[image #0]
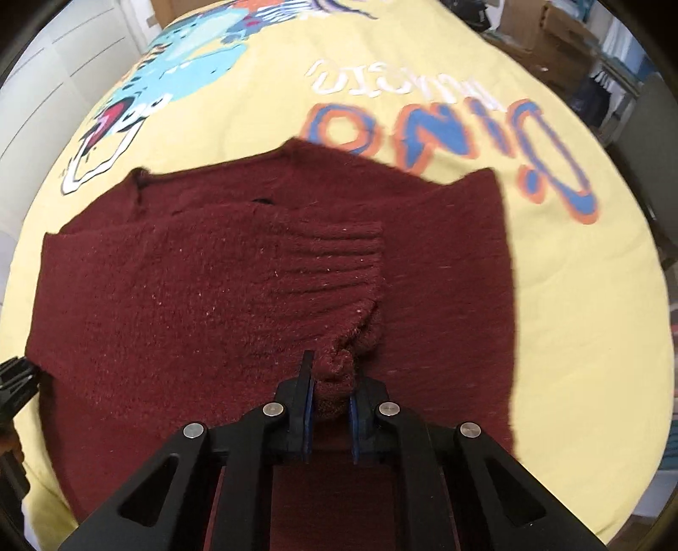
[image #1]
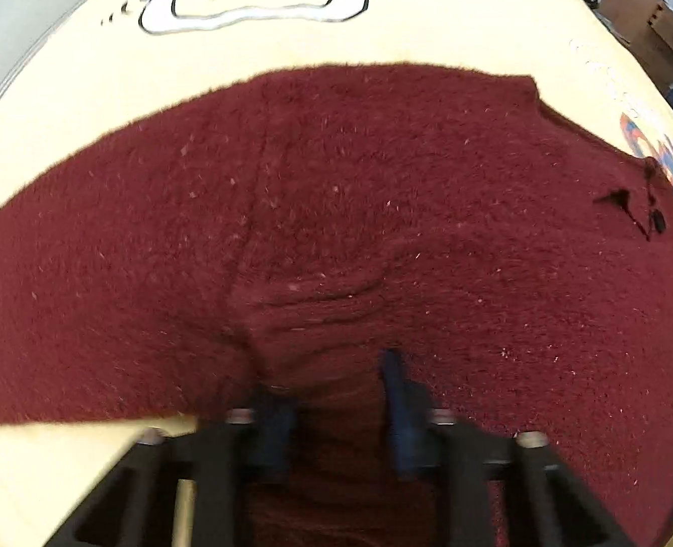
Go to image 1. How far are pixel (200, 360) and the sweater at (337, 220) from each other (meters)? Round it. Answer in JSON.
{"estimate_m": 0.07}
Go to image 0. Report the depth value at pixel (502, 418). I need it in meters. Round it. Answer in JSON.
{"estimate_m": 0.11}
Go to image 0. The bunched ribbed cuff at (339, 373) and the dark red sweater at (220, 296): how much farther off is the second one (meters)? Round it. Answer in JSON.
{"estimate_m": 0.06}
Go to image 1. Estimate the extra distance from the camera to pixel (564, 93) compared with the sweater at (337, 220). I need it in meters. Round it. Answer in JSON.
{"estimate_m": 0.07}
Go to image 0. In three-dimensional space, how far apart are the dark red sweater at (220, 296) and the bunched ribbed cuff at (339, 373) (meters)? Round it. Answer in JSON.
{"estimate_m": 0.10}
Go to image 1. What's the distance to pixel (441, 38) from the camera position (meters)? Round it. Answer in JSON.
{"estimate_m": 0.18}
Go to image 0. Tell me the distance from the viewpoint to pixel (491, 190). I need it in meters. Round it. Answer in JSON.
{"estimate_m": 0.14}
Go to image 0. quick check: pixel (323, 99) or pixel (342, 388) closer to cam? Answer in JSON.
{"estimate": "pixel (342, 388)"}
